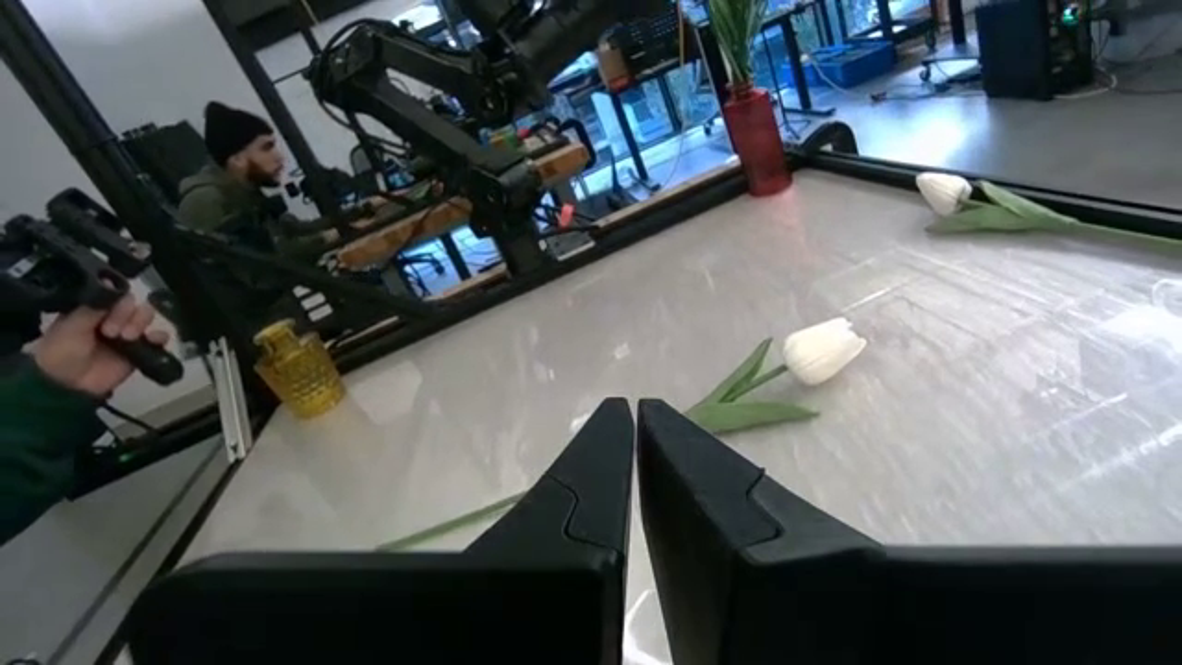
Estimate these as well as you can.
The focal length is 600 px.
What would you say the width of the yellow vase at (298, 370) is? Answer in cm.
6.8 cm, roughly.

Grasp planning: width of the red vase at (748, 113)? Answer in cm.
My estimate is 4.8 cm.

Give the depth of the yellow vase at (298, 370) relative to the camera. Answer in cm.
Roughly 63.7 cm.

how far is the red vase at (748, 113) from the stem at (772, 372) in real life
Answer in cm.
Best guess: 35.5 cm.

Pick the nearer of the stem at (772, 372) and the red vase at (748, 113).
It's the stem.

